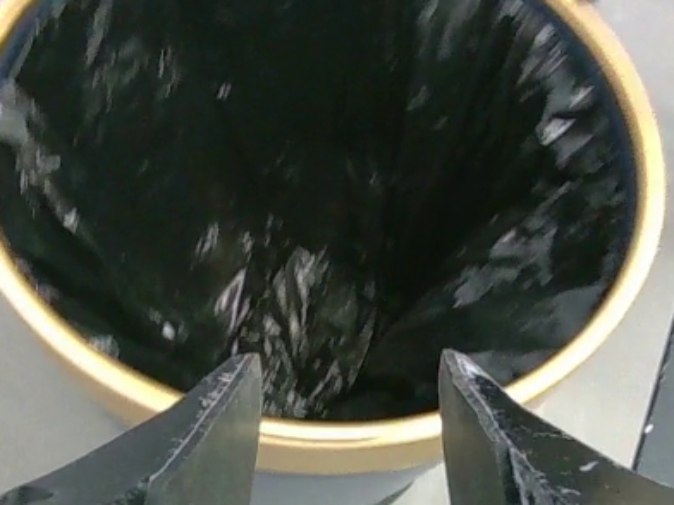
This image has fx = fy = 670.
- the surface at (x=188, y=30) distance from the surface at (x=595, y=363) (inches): 14.3
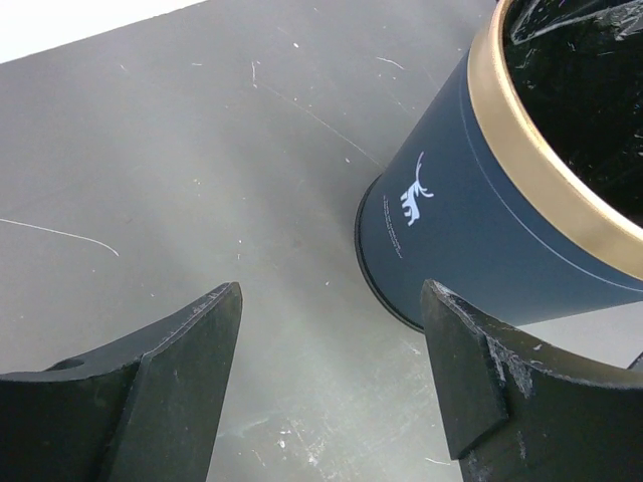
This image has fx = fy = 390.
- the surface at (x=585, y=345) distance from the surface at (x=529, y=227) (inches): 13.7
